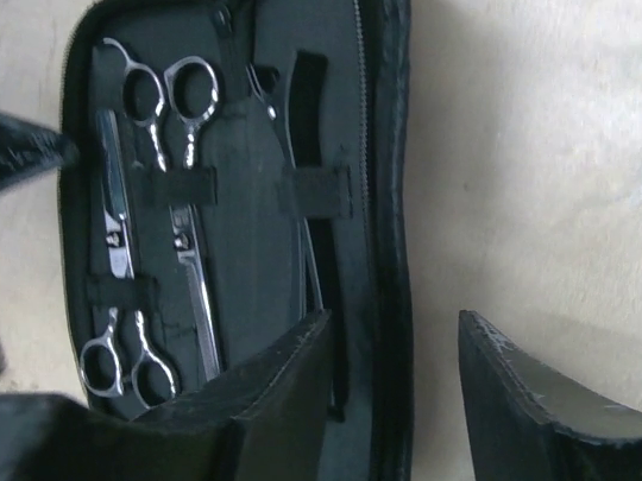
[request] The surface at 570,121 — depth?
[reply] 153 mm
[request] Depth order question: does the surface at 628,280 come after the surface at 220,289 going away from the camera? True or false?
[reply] false
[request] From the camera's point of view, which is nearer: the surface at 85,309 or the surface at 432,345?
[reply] the surface at 432,345
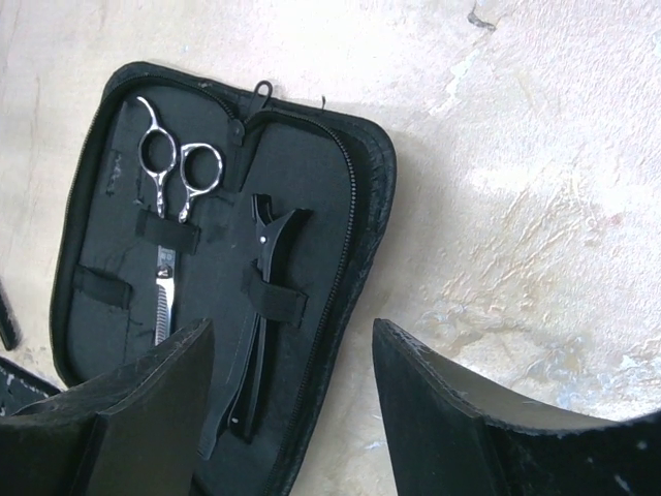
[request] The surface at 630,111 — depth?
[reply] 171 mm
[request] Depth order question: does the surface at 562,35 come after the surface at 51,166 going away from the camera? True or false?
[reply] false
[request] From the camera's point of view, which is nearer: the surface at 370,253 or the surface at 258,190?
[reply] the surface at 370,253
